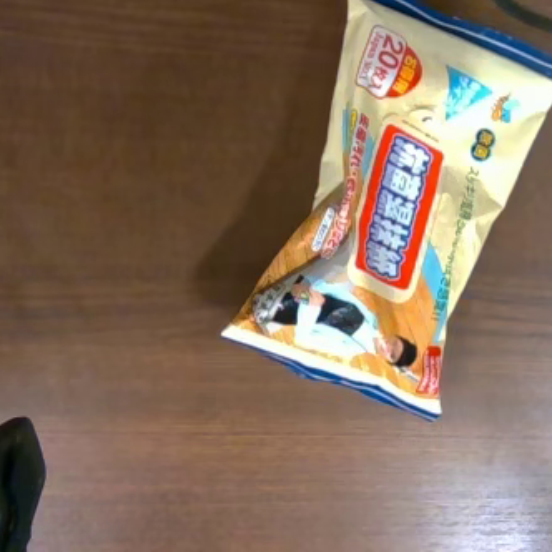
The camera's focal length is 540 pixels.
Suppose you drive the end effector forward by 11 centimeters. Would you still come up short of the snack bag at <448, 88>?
Yes
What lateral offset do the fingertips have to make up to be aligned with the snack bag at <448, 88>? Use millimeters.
right: 77
